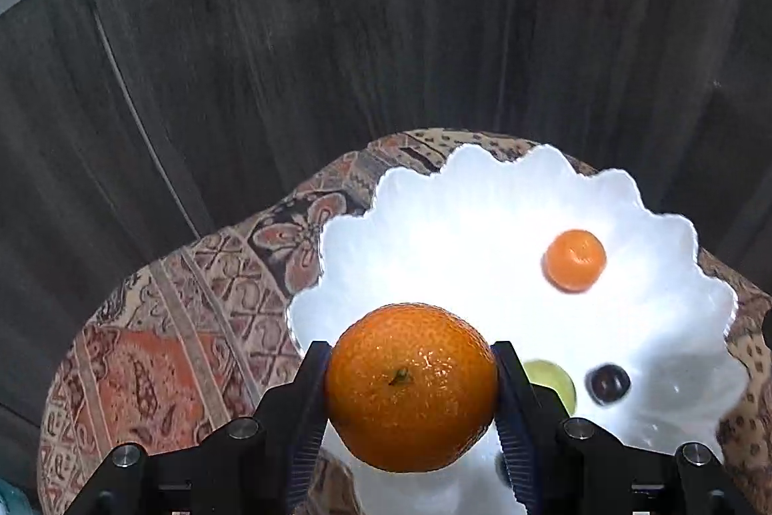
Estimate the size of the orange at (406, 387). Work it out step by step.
True size: about 4.3 cm
Opposite edges: (325, 387), (497, 387)
Size in the image = 497 - 325 = 172 px
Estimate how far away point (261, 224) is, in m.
0.35
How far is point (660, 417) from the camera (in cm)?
21.5
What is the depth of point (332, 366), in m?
0.10
